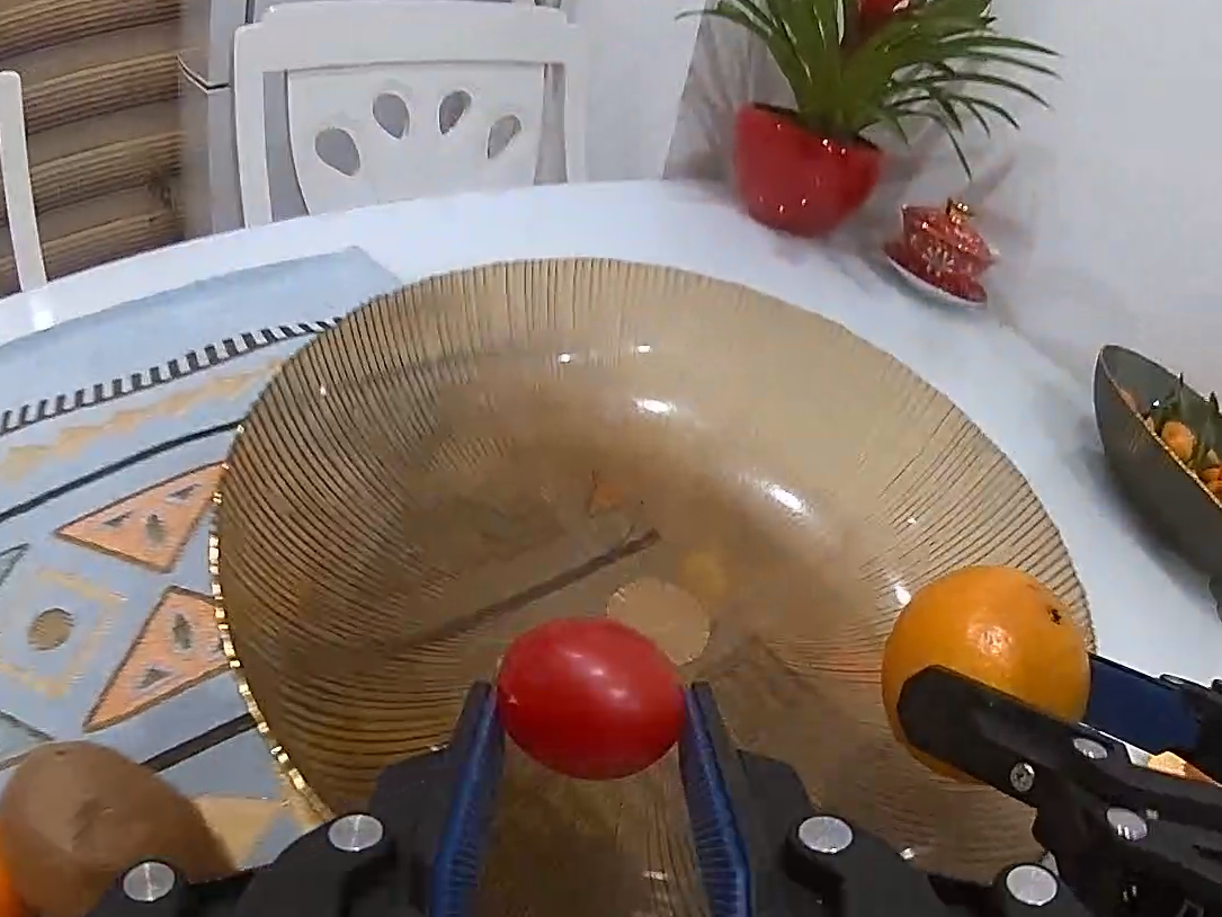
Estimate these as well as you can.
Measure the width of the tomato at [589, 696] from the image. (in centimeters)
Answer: Roughly 3.1 centimeters
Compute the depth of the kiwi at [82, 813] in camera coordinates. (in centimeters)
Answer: Roughly 11.7 centimeters
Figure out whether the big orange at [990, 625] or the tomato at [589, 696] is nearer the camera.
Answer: The tomato
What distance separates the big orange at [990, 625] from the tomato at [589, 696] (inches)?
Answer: Roughly 3.6 inches
